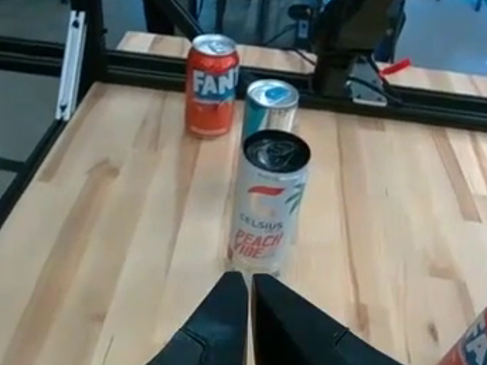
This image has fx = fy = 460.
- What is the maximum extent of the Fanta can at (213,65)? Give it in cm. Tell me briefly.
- Tip to tip, the Fanta can at (213,65) measures about 12.9cm.
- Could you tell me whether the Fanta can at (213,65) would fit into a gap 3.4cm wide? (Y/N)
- N.
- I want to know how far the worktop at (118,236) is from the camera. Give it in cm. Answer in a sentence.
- The distance from the camera to the worktop at (118,236) comes out to 49.2cm.
